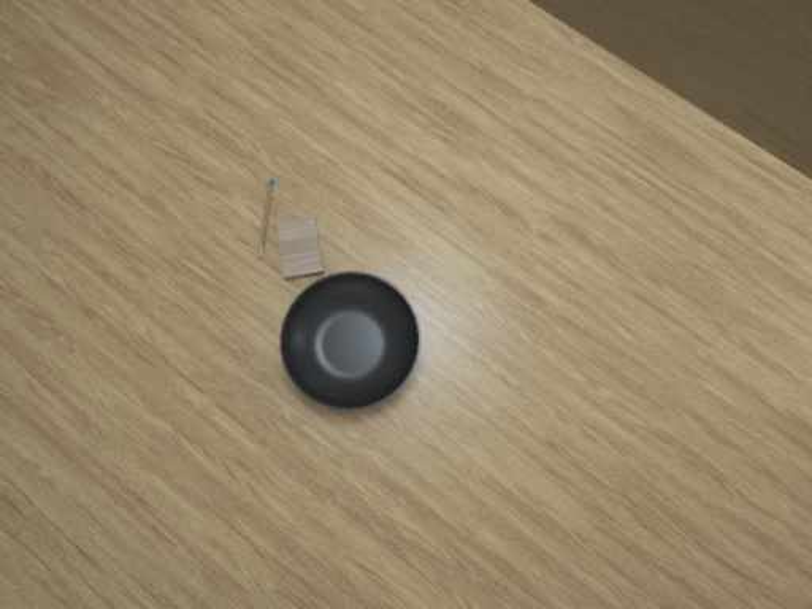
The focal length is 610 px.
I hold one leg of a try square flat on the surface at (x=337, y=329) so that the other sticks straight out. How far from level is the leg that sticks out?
90 degrees
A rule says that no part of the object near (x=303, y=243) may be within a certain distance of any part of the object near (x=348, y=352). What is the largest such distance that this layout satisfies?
2.4 centimetres
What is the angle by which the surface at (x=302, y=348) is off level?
36 degrees
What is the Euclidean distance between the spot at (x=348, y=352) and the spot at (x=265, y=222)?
20.9 centimetres
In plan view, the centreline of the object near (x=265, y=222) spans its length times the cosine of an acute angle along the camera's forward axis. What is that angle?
6 degrees
